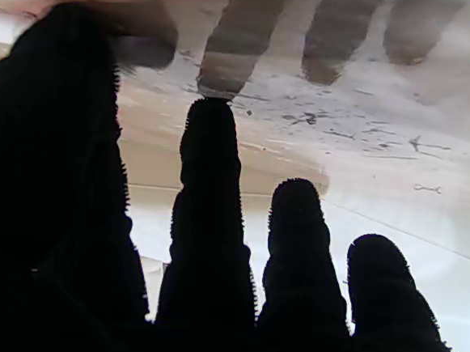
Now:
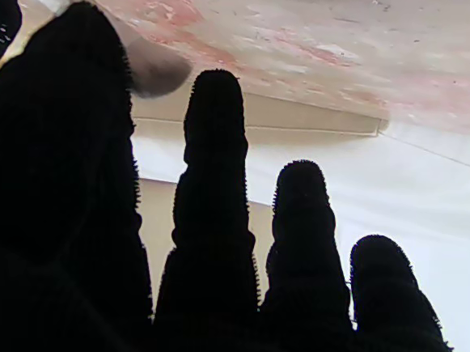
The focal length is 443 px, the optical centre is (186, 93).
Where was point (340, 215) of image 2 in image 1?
hidden
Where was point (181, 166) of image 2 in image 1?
hidden
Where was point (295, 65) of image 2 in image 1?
hidden
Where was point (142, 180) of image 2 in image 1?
hidden
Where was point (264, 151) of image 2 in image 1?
hidden
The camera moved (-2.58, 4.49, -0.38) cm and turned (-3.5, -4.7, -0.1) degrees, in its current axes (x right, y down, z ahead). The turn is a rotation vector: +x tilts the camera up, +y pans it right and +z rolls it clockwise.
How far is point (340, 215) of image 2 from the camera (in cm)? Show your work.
Match in image 1: hidden, so can't triangulate
Depth ≈ 50.3 cm
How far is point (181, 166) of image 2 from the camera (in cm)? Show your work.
Match in image 1: hidden, so can't triangulate
Depth ≈ 57.1 cm
